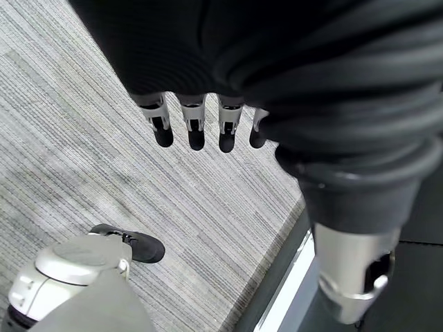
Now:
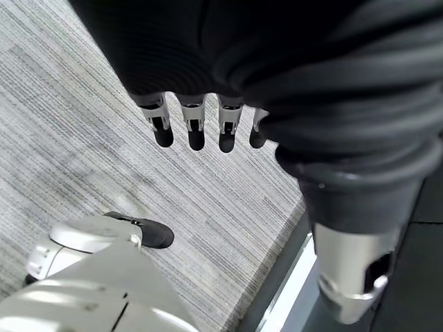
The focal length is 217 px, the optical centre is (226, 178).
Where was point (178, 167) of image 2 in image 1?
[172, 179]
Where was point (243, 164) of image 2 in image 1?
[236, 178]
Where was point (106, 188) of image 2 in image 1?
[98, 199]
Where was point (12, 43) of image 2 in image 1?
[8, 48]
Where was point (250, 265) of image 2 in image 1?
[240, 280]
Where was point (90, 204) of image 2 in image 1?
[80, 216]
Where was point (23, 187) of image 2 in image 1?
[11, 197]
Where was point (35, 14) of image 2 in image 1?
[35, 19]
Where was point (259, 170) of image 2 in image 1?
[251, 185]
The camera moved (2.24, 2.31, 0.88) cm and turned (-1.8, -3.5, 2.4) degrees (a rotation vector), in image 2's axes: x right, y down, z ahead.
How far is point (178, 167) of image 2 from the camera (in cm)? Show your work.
Same point in image 1: (172, 179)
Lens distortion: small
With the camera's turn undone = (172, 179) rotated by (1.8, 3.5, -2.4) degrees = (186, 174)
Parallax in x = 186 - 178 = 8 px, too small to triangulate
Depth ≈ 63.5 cm
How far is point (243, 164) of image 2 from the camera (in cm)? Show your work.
Same point in image 1: (236, 178)
Lens distortion: small
With the camera's turn undone = (236, 178) rotated by (1.8, 3.5, -2.4) degrees = (249, 170)
Parallax in x = 249 - 243 = 6 px, too small to triangulate
Depth ≈ 71.7 cm
